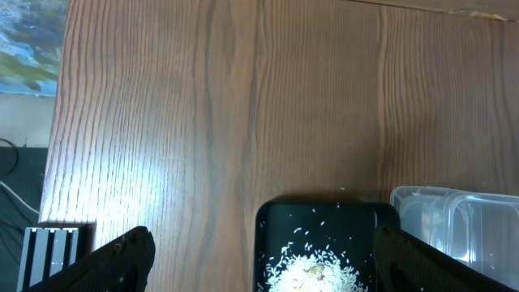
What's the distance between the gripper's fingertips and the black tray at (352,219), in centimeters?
31.2 cm

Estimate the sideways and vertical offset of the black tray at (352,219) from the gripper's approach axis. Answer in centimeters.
right 12.9 cm; down 18.3 cm

